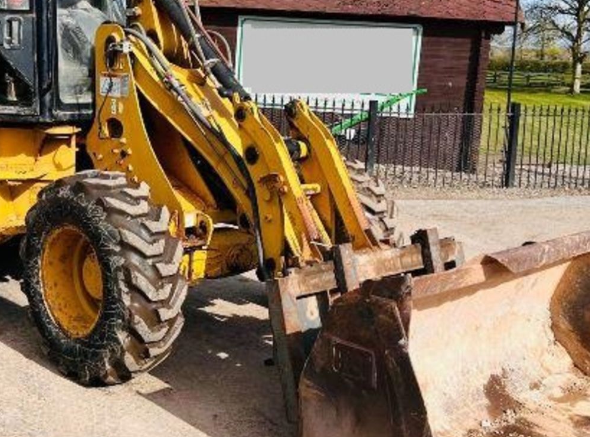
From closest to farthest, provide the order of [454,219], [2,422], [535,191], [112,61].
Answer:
[2,422] < [112,61] < [454,219] < [535,191]

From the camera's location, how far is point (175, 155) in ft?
17.3

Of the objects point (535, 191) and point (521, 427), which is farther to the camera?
point (535, 191)

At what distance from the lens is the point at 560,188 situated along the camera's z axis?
13.2 metres

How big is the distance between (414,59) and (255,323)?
1016cm

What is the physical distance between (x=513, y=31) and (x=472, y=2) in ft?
5.25

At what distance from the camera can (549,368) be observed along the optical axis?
485cm

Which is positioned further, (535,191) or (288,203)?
(535,191)

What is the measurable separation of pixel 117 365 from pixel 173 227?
815 mm

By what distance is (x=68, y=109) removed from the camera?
17.3 feet

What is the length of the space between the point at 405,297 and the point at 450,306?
2.59 feet

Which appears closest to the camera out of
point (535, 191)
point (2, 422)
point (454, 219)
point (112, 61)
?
point (2, 422)

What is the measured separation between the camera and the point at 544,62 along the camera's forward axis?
49359 mm

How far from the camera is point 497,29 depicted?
15.3 meters

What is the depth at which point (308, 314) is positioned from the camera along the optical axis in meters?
4.29

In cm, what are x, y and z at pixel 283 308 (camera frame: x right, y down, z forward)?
(-5, 38, 389)

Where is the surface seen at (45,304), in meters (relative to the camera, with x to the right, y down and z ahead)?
(-1.38, 0.47, 4.86)

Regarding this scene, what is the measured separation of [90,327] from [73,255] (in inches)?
16.0

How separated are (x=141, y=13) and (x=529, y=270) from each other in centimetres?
268

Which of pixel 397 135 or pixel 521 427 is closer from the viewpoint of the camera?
pixel 521 427

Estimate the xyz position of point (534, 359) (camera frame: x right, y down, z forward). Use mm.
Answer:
(1223, 721, 4824)

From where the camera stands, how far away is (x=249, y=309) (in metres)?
6.30

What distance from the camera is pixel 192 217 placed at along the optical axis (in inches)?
194
